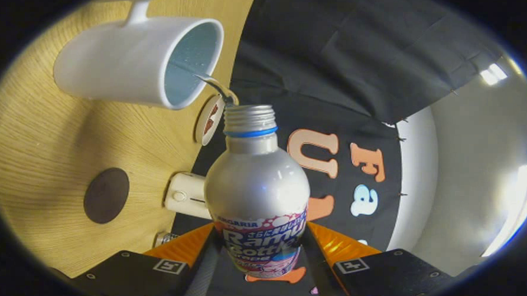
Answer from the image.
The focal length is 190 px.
The bottle at (255, 181) is approximately 5.9 cm in width.
